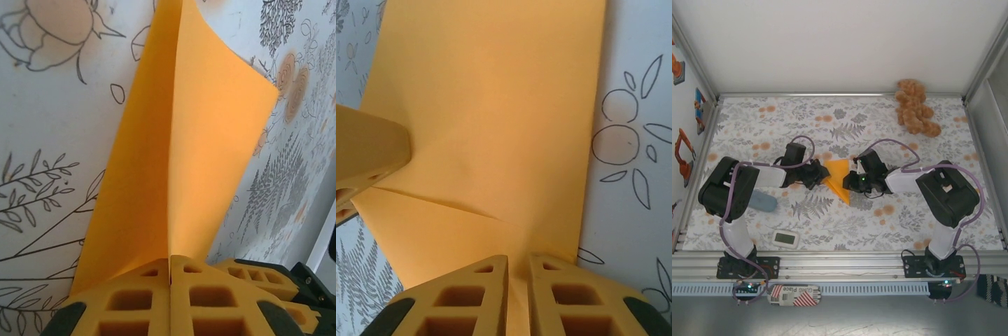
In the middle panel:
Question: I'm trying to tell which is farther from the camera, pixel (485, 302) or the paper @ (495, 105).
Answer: It's the paper @ (495, 105).

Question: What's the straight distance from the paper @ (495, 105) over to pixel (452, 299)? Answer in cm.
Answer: I'd say 6.1 cm.

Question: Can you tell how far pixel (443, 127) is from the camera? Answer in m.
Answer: 0.112 m, roughly.

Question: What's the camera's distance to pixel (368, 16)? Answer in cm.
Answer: Somewhere near 15.3 cm.

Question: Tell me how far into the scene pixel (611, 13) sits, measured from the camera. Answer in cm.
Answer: Somewhere near 6.9 cm.

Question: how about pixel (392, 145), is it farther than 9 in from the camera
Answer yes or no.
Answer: no

